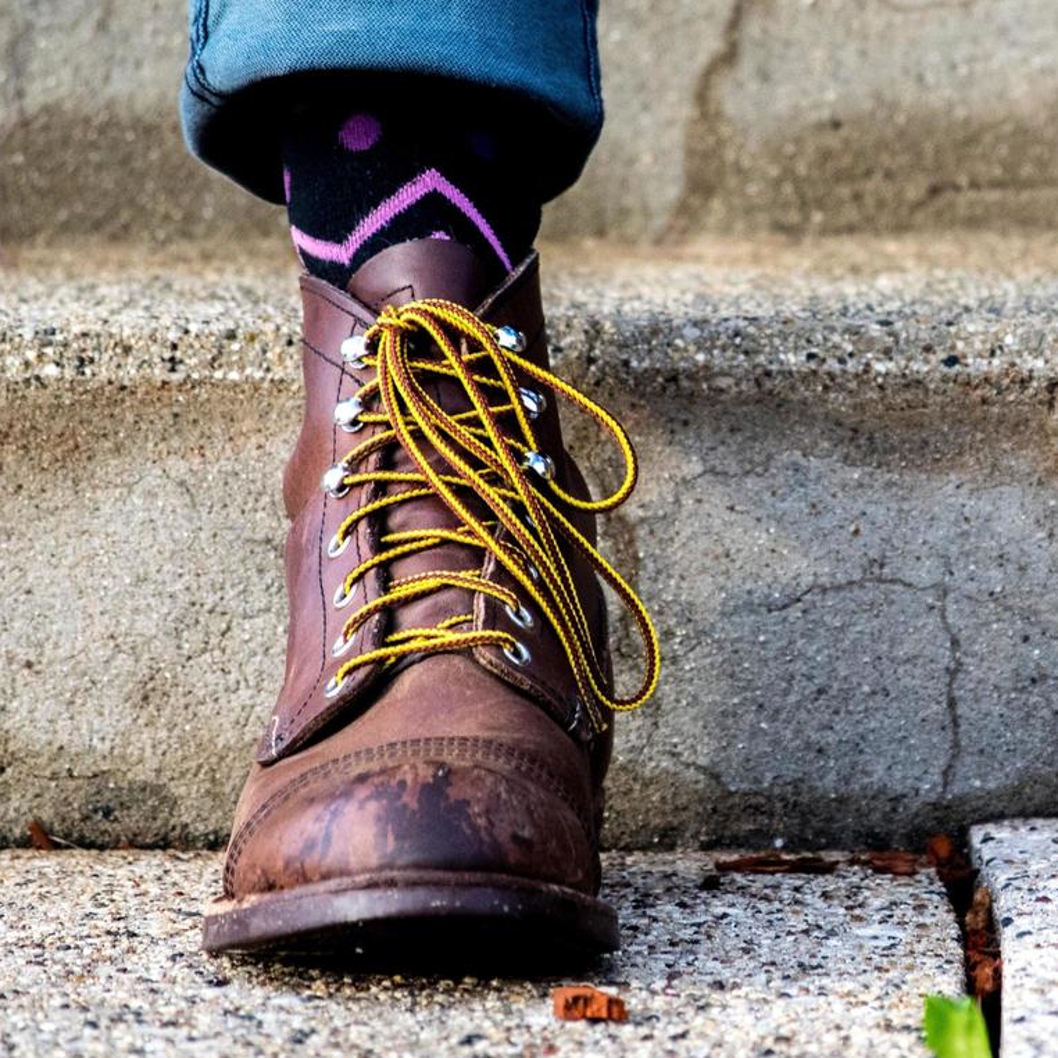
the rubber outsole at column 420, row 924 depth (from camera) = 0.74 metres
the rolled jean cuff at column 388, row 22 depth (from camera) = 0.81 metres
the surface at column 332, row 596 depth (from camera) = 0.82 metres
the brown leather boot at column 436, row 637 depth (from camera) = 0.80 metres
the surface at column 489, row 665 depth (from camera) = 0.80 metres
the surface at column 489, row 389 depth (from camera) = 0.84 metres
